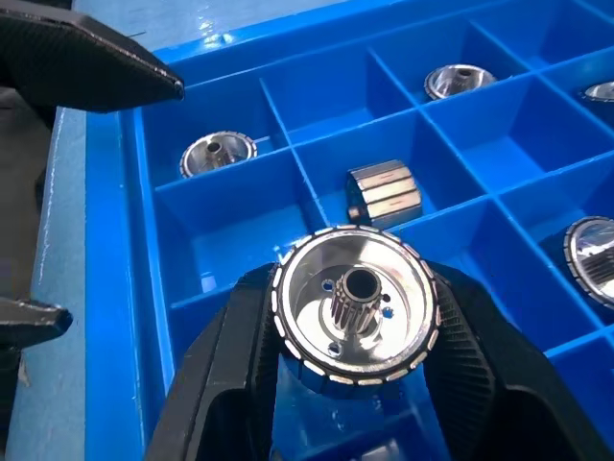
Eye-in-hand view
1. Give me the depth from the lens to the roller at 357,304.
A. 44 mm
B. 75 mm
B
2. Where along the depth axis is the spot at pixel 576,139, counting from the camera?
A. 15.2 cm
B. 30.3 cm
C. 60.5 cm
A
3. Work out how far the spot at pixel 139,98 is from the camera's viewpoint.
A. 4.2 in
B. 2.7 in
A
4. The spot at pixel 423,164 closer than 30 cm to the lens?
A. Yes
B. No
A
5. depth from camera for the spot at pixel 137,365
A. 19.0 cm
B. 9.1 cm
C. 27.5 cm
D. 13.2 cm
B
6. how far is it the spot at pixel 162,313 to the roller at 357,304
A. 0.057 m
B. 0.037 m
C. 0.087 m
A
